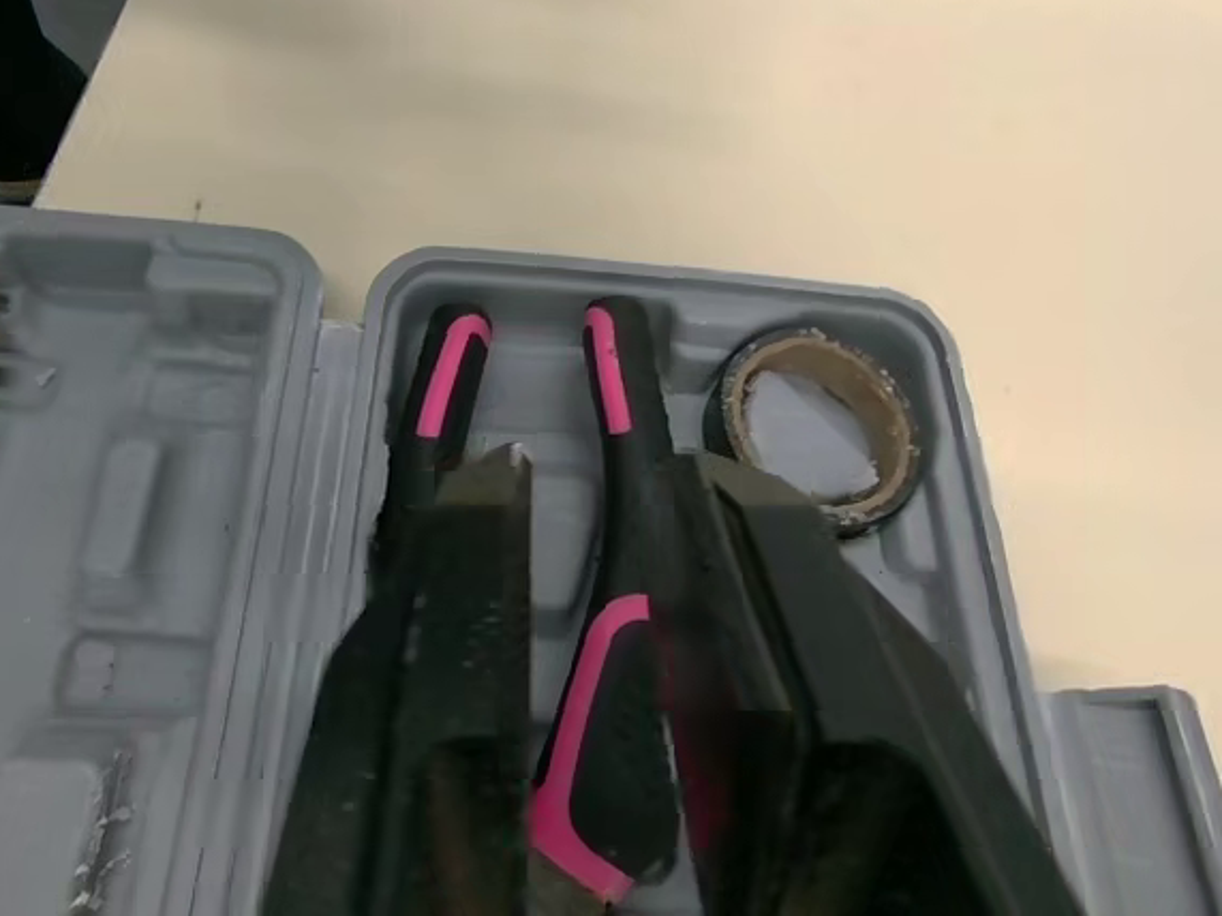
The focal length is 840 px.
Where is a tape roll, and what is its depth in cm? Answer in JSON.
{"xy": [801, 354], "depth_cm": 17.2}
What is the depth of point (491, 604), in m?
0.067
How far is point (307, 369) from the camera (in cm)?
15.3
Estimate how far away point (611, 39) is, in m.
0.237
